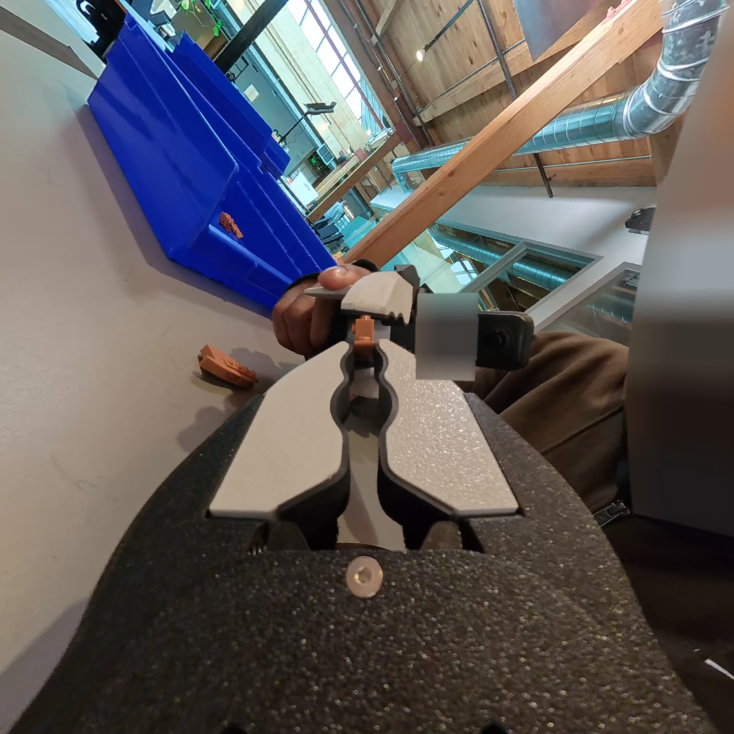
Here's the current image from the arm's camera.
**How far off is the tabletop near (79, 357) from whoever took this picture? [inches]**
The depth is 5.8 inches.

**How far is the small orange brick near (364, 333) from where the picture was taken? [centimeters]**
I'd estimate 13.5 centimeters.

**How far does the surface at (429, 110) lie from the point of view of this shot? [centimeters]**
The camera is 465.8 centimeters from the surface at (429, 110).

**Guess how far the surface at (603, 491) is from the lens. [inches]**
10.4 inches from the camera.

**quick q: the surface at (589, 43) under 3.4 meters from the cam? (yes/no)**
Yes.

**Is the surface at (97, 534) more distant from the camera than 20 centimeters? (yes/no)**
No.

